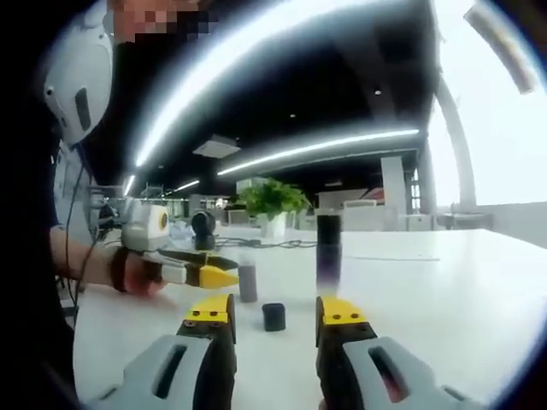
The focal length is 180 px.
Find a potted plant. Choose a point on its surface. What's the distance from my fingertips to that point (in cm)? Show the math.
Where the fingertips would meet: at (297, 284), depth ≈ 12.8 cm
Potted plant: at (268, 201), depth ≈ 90.3 cm
Forward = object depth − fingertip depth = 90.3 − 12.8 = 77.5 cm
Right of the fingertips ≈ -7.8 cm
Down from the fingertips ≈ -10.1 cm
Distance = √(forward² + right² + down²) = √(77.5² + (-7.8)² + (-10.1)²) = 78.5 cm
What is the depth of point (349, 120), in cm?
288.4
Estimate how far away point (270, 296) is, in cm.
25.4
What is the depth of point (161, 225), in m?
0.22
